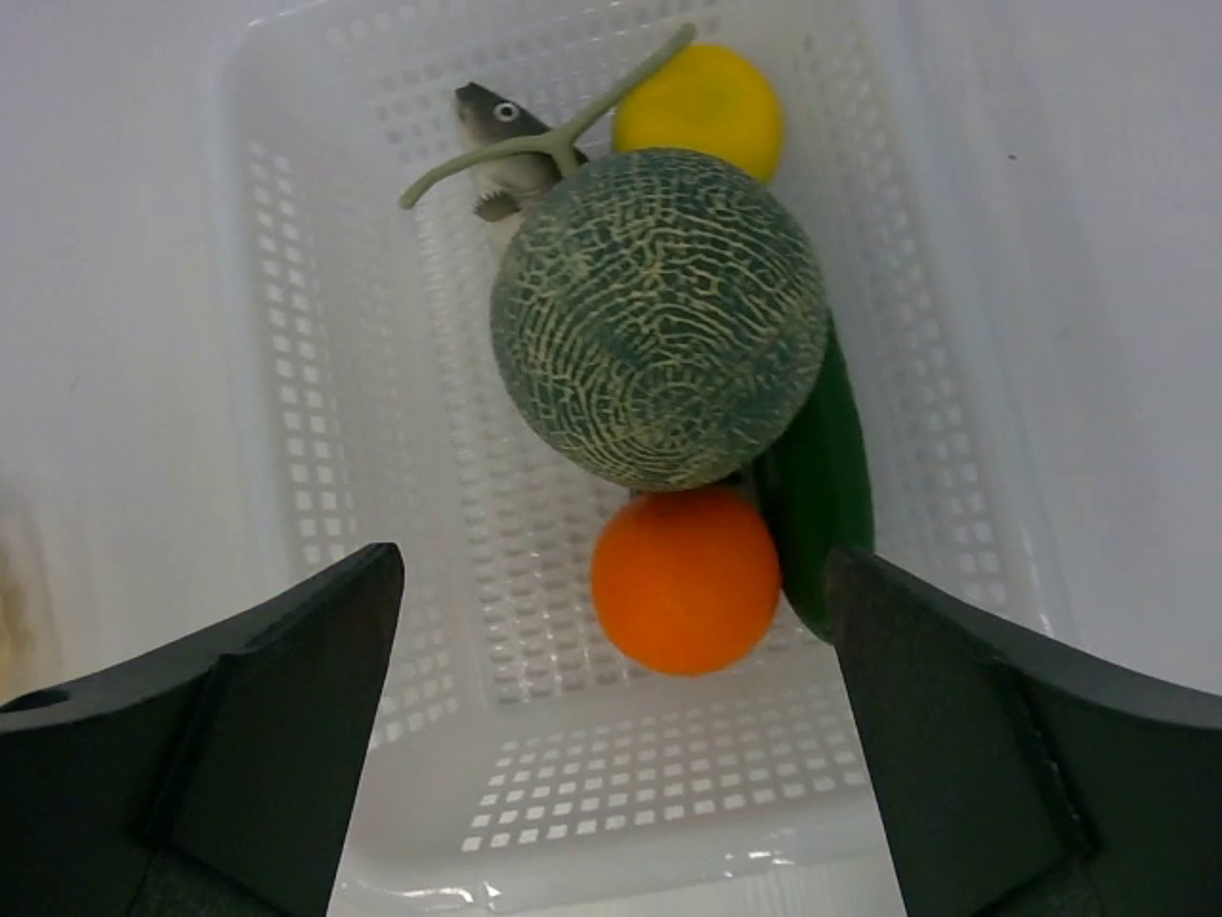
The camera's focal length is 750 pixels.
so where's the melon relative to the camera? x, y, z please, in cm, axes x right, y down, z forward.
(1.2, -4.7, 21.8)
Determine the 3D coordinates of the lemon in the camera frame, defined as x right, y down, z forward, and express them in cm.
(3.6, -14.7, 30.3)
position of the green cucumber wrt camera, x right, y down, z forward, units cm?
(7.5, 0.5, 28.9)
